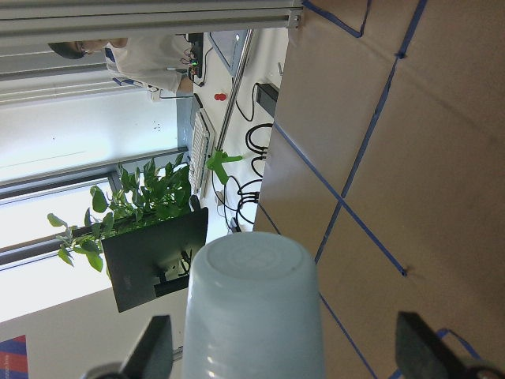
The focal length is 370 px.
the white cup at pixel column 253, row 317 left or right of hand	Left.
